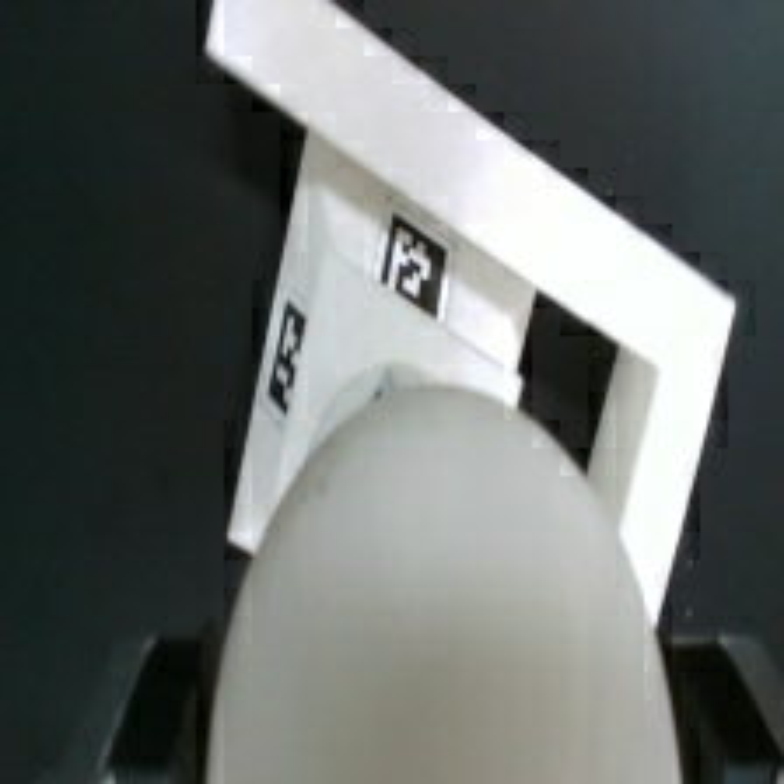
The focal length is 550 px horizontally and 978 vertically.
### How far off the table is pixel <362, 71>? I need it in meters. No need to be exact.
0.03 m

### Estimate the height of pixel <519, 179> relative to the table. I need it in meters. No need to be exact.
0.03 m

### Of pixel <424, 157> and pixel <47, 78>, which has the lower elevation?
pixel <47, 78>

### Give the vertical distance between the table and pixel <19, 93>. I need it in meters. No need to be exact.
0.00 m

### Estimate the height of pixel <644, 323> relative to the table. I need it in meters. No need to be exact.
0.03 m

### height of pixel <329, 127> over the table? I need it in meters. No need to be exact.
0.03 m

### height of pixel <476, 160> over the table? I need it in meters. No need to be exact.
0.03 m

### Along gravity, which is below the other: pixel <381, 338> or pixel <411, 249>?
pixel <411, 249>

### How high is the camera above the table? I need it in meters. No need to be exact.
0.20 m

